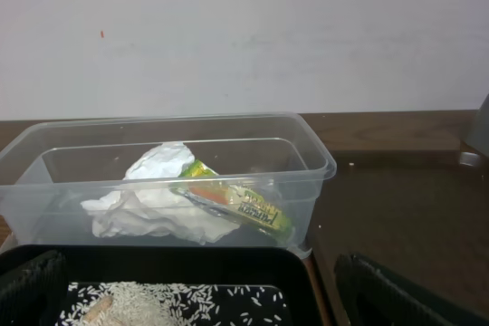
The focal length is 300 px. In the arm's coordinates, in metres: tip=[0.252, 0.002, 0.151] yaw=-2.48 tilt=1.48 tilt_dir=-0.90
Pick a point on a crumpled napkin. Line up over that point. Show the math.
Crumpled napkin: pixel (149, 213)
Where the gripper would land: below the image
Error right in the image ≈ -0.048 m
Error up in the image ≈ 0.139 m
Image right, in the arm's axes = (cos(yaw), sin(yaw)) = (cos(-2.48), sin(-2.48)) = (-0.789, -0.614)
Image up, in the arm's axes = (-sin(yaw), cos(yaw)) = (0.614, -0.789)
Move = error right × image right + error up × image up = -0.048 × (-0.789, -0.614) + 0.139 × (0.614, -0.789) = (0.123, -0.080) m
Target = tip + move = (0.252, 0.002) + (0.123, -0.080) = (0.375, -0.078) m
Distance to move = √(0.123² + (-0.080)²) = 0.147 m
Lined up already (within 0.02 m)? 0.147 ≥ 0.02, so no
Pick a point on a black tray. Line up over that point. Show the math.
Black tray: pixel (181, 263)
Where the gripper would land: below the image
Error right in the image ≈ -0.021 m
Error up in the image ≈ 0.115 m
Image right, in the arm's axes = (cos(yaw), sin(yaw)) = (cos(-2.48), sin(-2.48)) = (-0.789, -0.614)
Image up, in the arm's axes = (-sin(yaw), cos(yaw)) = (0.614, -0.789)
Move = error right × image right + error up × image up = -0.021 × (-0.789, -0.614) + 0.115 × (0.614, -0.789) = (0.087, -0.078) m
Target = tip + move = (0.252, 0.002) + (0.087, -0.078) = (0.339, -0.076) m
Distance to move = √(0.087² + (-0.078)²) = 0.117 m
Lined up already (within 0.02 m)? 0.117 ≥ 0.02, so no
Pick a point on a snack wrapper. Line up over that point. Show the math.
Snack wrapper: pixel (240, 204)
Where the gripper would land: below the image
Error right in the image ≈ 0.033 m
Error up in the image ≈ 0.139 m
Image right, in the arm's axes = (cos(yaw), sin(yaw)) = (cos(-2.48), sin(-2.48)) = (-0.789, -0.614)
Image up, in the arm's axes = (-sin(yaw), cos(yaw)) = (0.614, -0.789)
Move = error right × image right + error up × image up = 0.033 × (-0.789, -0.614) + 0.139 × (0.614, -0.789) = (0.059, -0.130) m
Target = tip + move = (0.252, 0.002) + (0.059, -0.130) = (0.311, -0.128) m
Distance to move = √(0.059² + (-0.130)²) = 0.143 m
Lined up already (within 0.02 m)? 0.143 ≥ 0.02, so no
